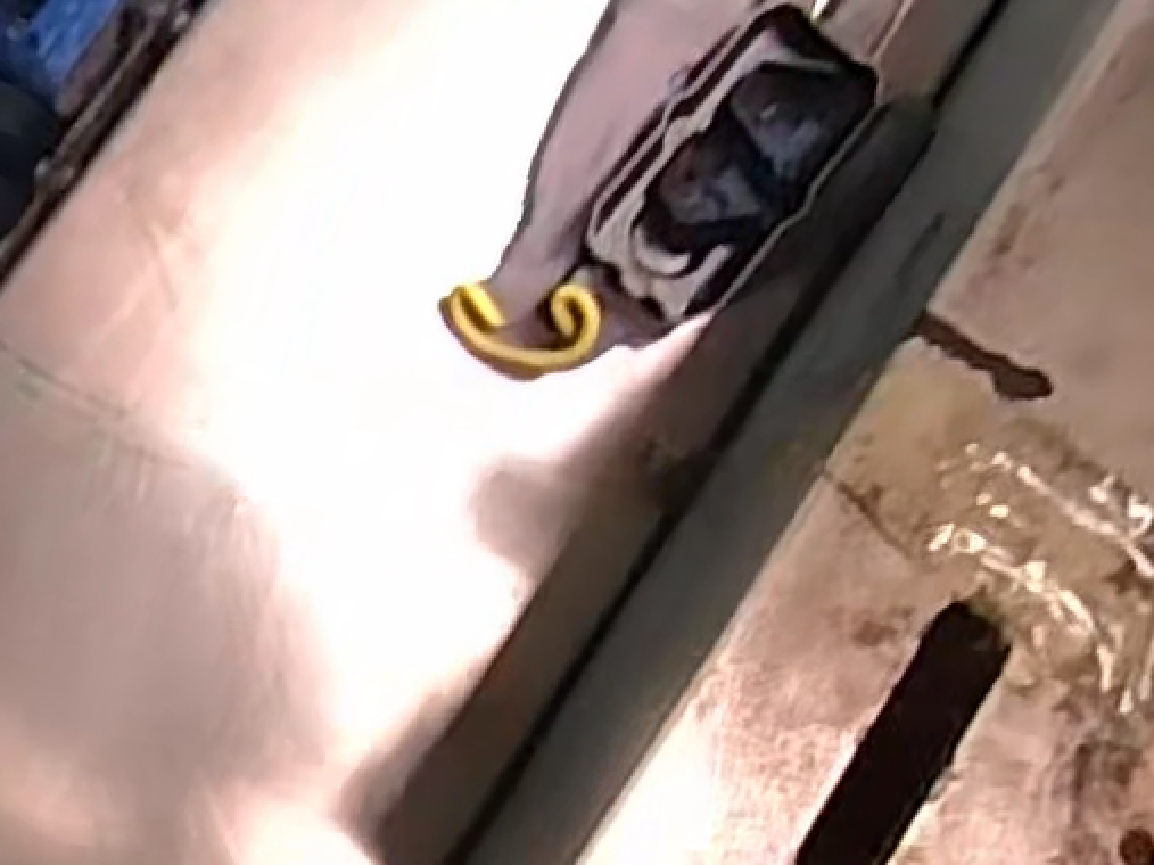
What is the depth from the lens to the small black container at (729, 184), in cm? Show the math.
Edges: (832, 39), (621, 296)
Actual size parallel to the image plane ≈ 11.0 cm
Apparent size = sqrt((832 - 621)^2 + (296 - 39)^2) = 333 px
Focal length ≈ 1610 px
Depth = focal length * actual size / apparent size = 1610 * 11.0 / 333 = 53.2 cm
